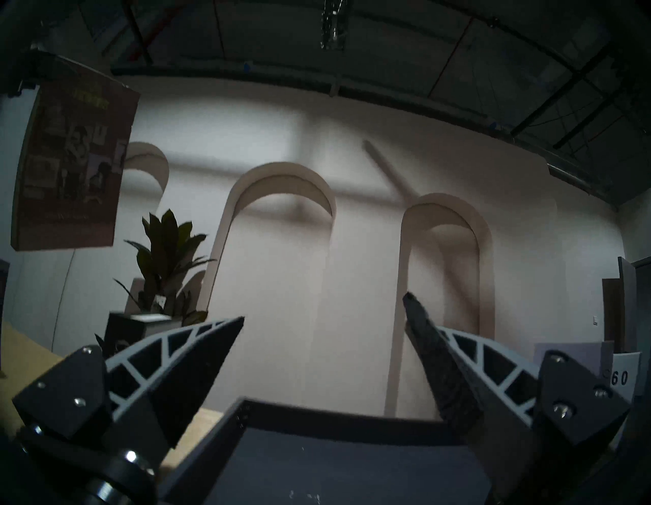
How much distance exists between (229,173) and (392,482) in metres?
1.943

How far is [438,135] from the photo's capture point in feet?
6.886

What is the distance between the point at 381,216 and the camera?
5.991 feet

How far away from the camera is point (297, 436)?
455 millimetres

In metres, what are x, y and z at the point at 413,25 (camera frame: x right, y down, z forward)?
(1.190, -3.003, 2.696)

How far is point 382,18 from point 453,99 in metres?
1.759

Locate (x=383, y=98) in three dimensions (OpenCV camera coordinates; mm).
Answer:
(559, -1427, 2145)

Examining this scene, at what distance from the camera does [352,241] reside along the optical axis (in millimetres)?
1751

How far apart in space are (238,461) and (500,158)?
2.812m

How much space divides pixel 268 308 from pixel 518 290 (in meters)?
1.924

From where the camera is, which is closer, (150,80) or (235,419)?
(235,419)

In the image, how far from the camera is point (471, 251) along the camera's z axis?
6.655 feet

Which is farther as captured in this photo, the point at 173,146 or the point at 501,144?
the point at 501,144

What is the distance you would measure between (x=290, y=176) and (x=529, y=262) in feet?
6.935

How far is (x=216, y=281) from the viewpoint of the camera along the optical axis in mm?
1783

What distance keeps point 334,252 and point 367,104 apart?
142.2cm

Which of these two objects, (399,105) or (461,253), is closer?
(461,253)

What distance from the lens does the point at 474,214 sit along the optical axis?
196.4 cm

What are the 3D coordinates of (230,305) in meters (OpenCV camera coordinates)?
(-0.658, 0.371, 1.745)

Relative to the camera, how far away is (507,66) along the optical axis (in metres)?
2.888

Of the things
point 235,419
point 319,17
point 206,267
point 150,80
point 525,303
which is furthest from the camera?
point 319,17

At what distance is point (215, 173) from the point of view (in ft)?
5.910

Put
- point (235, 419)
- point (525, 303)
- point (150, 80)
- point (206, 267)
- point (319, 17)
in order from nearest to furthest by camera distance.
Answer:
point (235, 419) → point (206, 267) → point (525, 303) → point (150, 80) → point (319, 17)
